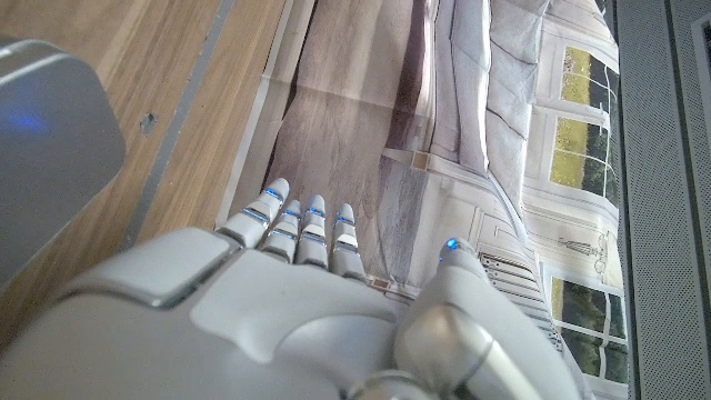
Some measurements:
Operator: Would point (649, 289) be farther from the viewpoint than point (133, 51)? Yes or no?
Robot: yes
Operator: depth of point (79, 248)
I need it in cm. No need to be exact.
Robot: 15cm
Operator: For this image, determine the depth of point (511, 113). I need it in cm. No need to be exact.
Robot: 57cm
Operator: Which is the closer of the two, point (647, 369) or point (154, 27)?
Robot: point (154, 27)
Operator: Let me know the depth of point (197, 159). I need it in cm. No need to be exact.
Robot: 26cm
